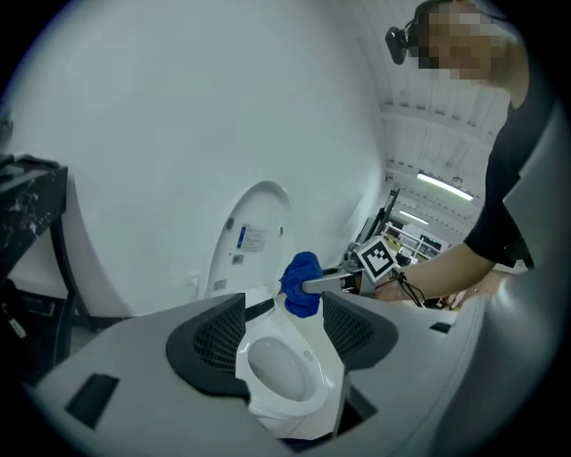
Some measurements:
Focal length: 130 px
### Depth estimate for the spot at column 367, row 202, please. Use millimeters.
Somewhere near 2298 millimeters.

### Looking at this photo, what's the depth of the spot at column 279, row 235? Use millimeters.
Its depth is about 602 millimeters.

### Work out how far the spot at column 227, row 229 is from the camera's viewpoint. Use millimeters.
The depth is 380 millimeters.

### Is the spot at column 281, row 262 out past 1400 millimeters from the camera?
No

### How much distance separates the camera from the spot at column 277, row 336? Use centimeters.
I'd estimate 46.1 centimeters.

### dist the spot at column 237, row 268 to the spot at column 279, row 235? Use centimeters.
About 23.4 centimeters, straight-line.

